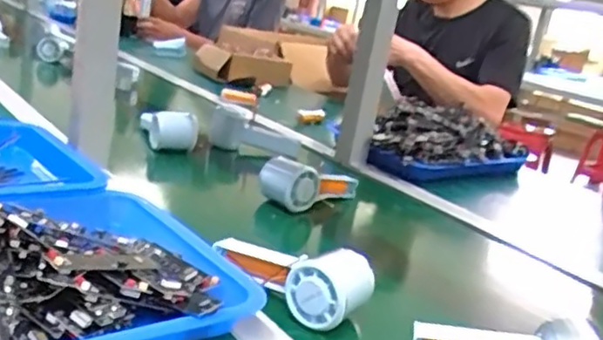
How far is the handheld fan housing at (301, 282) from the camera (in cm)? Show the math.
Endpoints: (212, 247), (367, 261)
Real size ~ 14.0 cm
Size in the image = sqrt((367 - 212)**2 + (261 - 247)**2) = 156 px
Focal length ~ 630 px
Distance = focal length * real size / size in the image = 630 * 14.0 / 156 = 56.5 cm
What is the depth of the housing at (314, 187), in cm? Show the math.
Endpoints: (261, 169), (354, 197)
Real size ~ 13.2 cm
Size in the image = sqrt((354 - 261)**2 + (197 - 169)**2) = 97 px
Distance = focal length * real size / size in the image = 630 * 13.2 / 97 = 85.7 cm
